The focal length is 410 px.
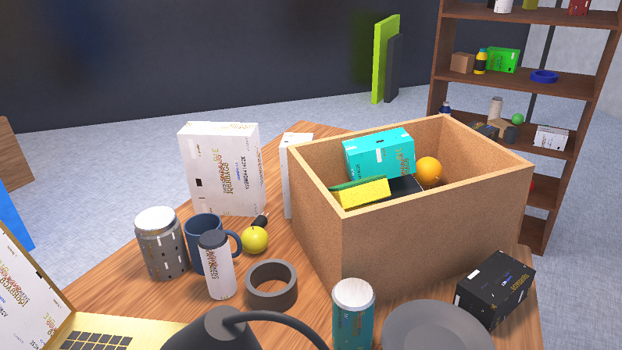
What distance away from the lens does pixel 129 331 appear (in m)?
0.71

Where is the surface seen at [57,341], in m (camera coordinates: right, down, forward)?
(-0.426, 0.279, 0.695)

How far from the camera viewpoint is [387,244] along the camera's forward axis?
0.68m

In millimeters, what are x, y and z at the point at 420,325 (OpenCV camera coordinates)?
(187, 259, 701)

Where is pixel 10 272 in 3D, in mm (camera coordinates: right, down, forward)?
(-470, 152, 650)

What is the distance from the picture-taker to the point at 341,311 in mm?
602

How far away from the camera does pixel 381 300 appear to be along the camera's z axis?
2.453 ft

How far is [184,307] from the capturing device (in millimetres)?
761

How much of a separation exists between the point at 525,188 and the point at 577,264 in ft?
5.03

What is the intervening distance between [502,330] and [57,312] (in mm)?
761

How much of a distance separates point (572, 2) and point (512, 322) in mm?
1450

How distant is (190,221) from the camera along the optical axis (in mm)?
821

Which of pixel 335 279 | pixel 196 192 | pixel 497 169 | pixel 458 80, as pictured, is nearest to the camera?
pixel 335 279

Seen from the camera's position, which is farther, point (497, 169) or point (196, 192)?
point (196, 192)

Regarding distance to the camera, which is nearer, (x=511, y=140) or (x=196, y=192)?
(x=196, y=192)

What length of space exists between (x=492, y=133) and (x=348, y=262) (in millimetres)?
543

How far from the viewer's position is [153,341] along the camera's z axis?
27.03 inches

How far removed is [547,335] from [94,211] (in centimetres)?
241.5

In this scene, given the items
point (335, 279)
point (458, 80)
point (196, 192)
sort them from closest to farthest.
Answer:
point (335, 279), point (196, 192), point (458, 80)

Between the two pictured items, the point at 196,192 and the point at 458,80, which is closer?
the point at 196,192

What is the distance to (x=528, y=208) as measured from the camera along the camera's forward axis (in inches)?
91.37

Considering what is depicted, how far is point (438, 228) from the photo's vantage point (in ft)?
2.33

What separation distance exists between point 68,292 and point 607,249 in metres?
2.30
